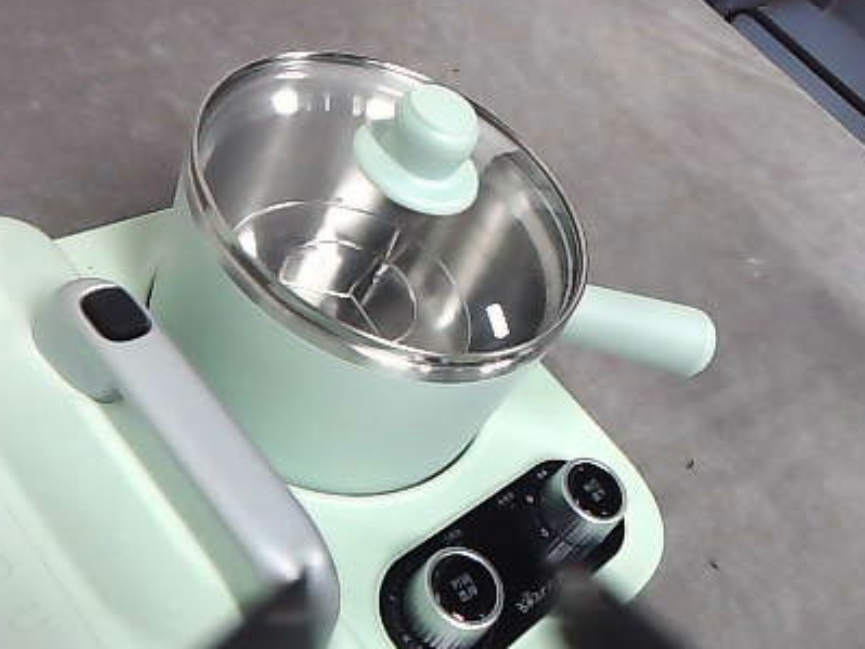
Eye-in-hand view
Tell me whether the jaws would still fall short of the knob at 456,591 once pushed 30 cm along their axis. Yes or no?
No.
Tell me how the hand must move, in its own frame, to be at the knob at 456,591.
Right: 0.4 cm; down: 13.3 cm; forward: 19.8 cm.
